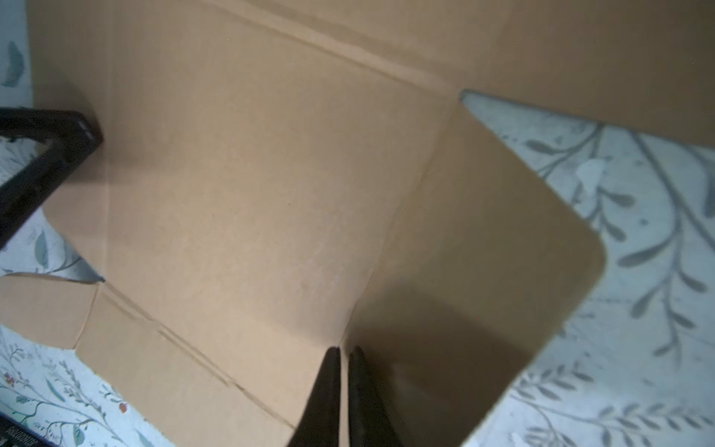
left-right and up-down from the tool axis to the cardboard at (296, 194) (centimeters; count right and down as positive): (-2.0, -5.3)
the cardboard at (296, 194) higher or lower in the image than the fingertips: higher
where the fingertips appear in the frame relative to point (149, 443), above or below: above
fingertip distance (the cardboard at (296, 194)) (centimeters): 6.3
